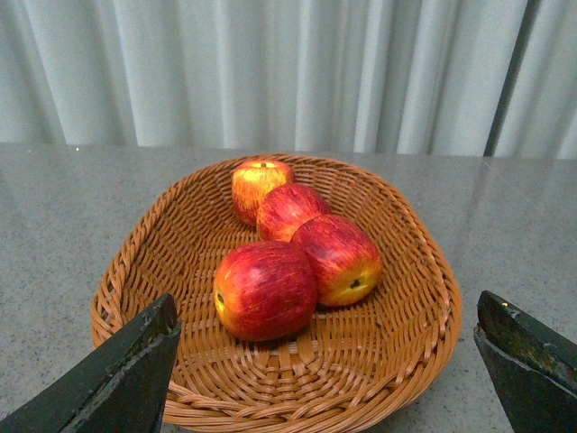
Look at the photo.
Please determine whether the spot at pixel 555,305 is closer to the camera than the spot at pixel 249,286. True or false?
False.

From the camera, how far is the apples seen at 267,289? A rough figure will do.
Estimated at 23 cm.

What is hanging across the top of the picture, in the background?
A pale, pleated curtain

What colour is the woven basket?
The woven basket is brown.

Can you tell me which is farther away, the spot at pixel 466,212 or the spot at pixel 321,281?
Looks like the spot at pixel 466,212.

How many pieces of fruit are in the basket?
There are four pieces of fruit in the basket.

